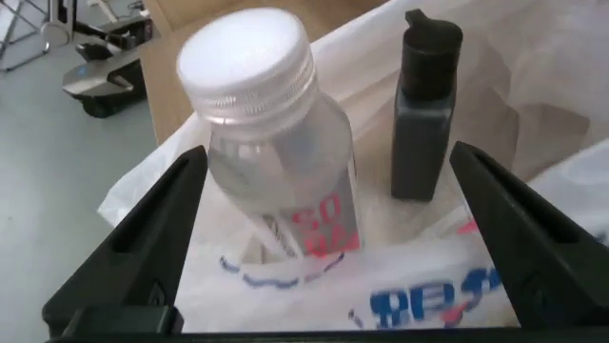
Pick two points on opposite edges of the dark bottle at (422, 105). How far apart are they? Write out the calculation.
Actual size ≈ 3.4 cm
Endpoints: (395, 102), (453, 110)
Size in the image = sqrt((453 - 395)^2 + (110 - 102)^2) = 59 px
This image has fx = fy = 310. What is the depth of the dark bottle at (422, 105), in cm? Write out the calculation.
Depth = focal length * actual size / size in the image = 310 * 3.4 / 59 = 17.9 cm
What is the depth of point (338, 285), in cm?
12.0
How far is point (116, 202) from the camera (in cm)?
19.2
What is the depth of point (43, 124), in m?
1.653
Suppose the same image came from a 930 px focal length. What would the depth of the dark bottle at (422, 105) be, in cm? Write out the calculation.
Depth = focal length * actual size / size in the image = 930 * 3.4 / 59 = 53.6 cm
